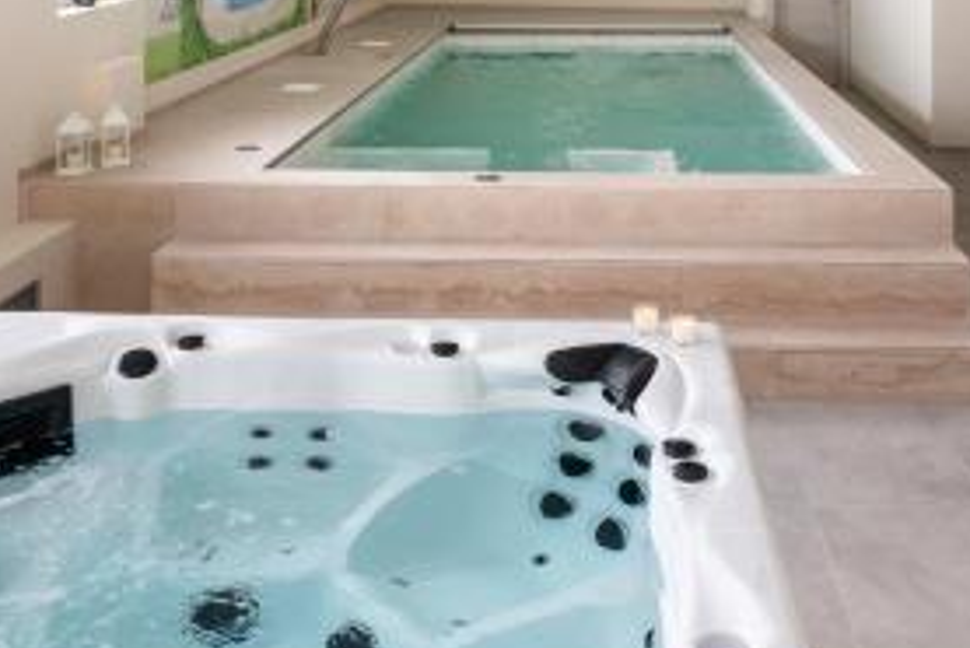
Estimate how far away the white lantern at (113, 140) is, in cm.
548.2
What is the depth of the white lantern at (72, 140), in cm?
537.1
